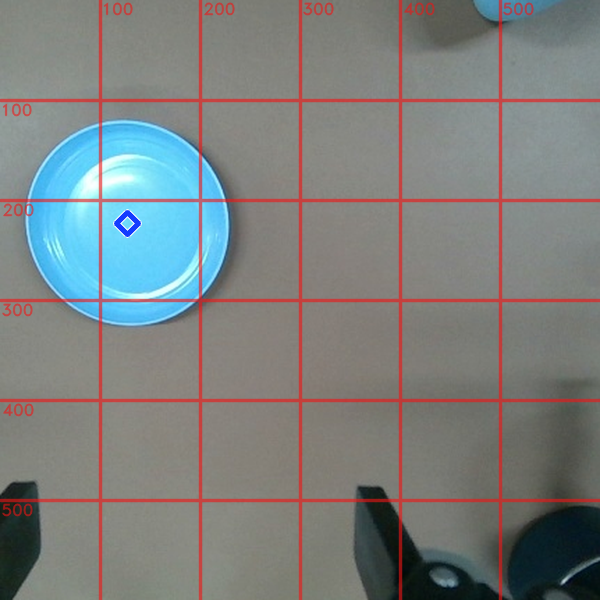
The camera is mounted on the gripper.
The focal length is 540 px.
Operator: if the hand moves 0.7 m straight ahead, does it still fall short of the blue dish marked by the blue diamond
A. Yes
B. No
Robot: B
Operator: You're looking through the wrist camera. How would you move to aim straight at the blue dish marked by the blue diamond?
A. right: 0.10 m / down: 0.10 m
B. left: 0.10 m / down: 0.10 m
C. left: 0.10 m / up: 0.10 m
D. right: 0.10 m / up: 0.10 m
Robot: C
